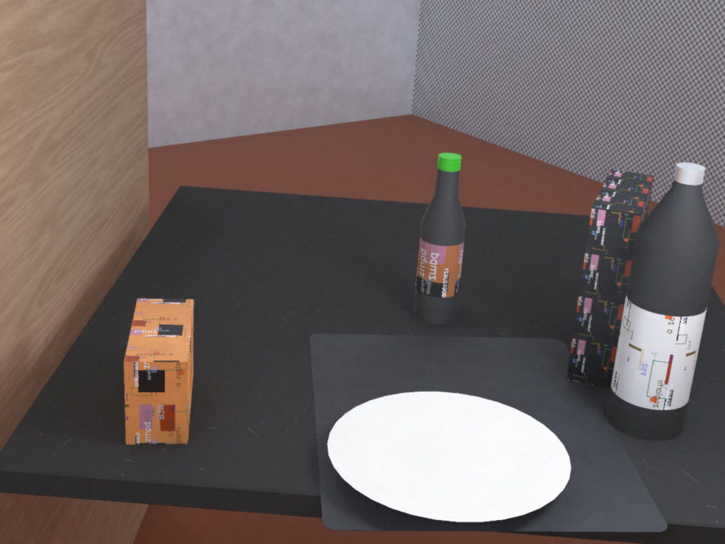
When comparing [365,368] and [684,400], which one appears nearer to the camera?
[684,400]

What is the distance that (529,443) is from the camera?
3.877 ft

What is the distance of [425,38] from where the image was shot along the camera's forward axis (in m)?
5.255

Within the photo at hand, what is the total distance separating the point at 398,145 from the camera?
16.001 ft

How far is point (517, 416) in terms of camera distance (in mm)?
1220

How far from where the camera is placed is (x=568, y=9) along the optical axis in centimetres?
450.4

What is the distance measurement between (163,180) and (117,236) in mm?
2440

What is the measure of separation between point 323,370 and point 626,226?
1.327 feet

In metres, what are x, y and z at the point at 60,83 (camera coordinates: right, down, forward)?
(-0.400, -0.249, 1.433)

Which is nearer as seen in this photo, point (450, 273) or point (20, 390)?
point (20, 390)

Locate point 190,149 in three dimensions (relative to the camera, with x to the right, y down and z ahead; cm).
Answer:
(-73.2, -52.0, 461.1)

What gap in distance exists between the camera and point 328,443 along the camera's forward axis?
1.137m

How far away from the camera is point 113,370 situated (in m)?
1.307

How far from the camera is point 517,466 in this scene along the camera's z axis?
3.781 ft

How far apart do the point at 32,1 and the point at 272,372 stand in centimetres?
53.2

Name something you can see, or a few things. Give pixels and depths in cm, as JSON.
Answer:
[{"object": "bottle", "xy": [664, 312], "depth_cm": 117.2}, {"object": "box", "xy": [159, 372], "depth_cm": 112.6}]

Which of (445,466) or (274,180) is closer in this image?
(445,466)

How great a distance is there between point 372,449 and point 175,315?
27.1cm
